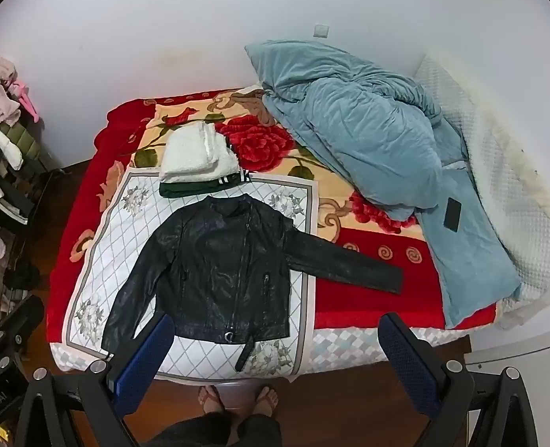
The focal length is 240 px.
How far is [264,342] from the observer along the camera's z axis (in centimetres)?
65.1

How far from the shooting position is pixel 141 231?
2.738 ft

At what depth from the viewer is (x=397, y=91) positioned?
35.84 inches

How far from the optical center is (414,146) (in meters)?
0.79

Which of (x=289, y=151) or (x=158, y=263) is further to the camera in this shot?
(x=289, y=151)

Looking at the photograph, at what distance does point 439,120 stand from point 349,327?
115.4cm

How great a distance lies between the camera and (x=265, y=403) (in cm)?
86.8

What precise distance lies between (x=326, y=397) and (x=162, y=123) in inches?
67.38

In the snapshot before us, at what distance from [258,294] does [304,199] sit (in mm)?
417

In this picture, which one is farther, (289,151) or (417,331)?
(289,151)

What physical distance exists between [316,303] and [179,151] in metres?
0.75

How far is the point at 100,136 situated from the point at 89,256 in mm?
871

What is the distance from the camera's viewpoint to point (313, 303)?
722 millimetres

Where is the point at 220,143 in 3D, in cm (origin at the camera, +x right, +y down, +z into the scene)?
(-21.1, -31.2, 89.7)

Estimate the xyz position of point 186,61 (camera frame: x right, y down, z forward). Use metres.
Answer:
(-0.537, -1.011, 1.182)

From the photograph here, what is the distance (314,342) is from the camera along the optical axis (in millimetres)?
658

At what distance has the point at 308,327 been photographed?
678 mm

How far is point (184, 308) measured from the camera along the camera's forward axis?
0.68m

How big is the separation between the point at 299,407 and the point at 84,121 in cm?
235.5

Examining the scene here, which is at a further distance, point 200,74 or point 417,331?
point 200,74

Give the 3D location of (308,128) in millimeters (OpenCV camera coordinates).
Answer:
(150, -436, 1041)
